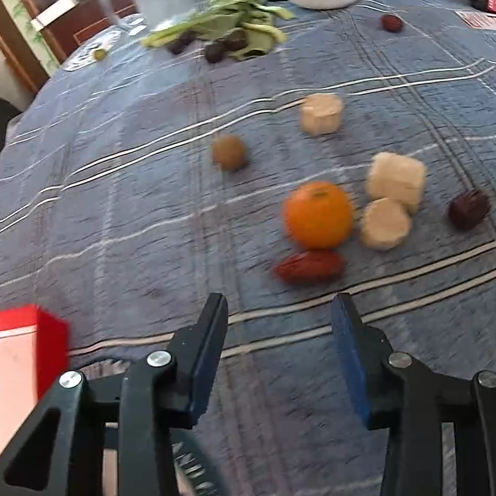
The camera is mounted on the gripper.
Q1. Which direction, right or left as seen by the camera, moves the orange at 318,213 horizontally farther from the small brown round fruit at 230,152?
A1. Right.

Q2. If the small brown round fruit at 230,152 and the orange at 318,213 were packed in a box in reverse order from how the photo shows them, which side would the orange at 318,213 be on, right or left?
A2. Left.

